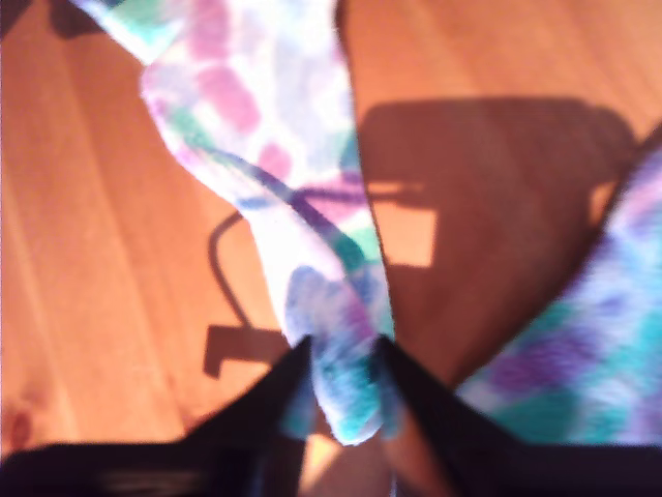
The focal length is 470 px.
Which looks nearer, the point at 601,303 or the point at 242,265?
the point at 601,303

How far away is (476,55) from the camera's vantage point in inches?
6.52

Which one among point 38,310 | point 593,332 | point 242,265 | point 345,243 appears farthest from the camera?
point 38,310

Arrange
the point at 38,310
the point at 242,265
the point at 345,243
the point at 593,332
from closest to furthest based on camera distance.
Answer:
the point at 593,332, the point at 345,243, the point at 242,265, the point at 38,310

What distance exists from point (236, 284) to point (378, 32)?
10.9 cm

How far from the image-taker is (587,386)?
13.1 cm

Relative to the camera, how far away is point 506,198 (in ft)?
0.523

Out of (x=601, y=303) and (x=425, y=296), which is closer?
(x=601, y=303)

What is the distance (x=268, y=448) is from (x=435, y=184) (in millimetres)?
113

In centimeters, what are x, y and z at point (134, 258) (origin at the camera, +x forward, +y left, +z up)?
(19.5, 8.3, -0.4)

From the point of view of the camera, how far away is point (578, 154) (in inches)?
6.09

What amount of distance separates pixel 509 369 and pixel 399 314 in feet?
0.129

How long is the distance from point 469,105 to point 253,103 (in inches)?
2.99

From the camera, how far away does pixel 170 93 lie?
0.558 feet

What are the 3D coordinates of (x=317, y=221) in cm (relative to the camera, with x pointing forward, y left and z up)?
(15.6, 0.7, 0.9)

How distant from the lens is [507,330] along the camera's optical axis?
156mm

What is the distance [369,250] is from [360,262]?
10mm

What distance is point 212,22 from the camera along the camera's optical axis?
0.174 meters

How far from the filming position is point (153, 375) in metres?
0.188

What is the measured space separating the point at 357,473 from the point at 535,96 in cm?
14.3

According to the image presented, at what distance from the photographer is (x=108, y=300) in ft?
0.645

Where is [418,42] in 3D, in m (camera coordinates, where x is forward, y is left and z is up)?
(0.171, -0.029, 0.074)

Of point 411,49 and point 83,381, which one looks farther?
point 83,381
